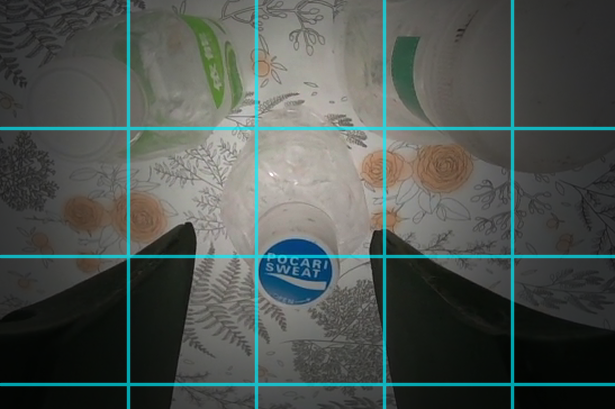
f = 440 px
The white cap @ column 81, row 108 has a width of 3.5cm.
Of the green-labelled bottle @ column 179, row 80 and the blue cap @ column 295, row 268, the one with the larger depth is the green-labelled bottle.
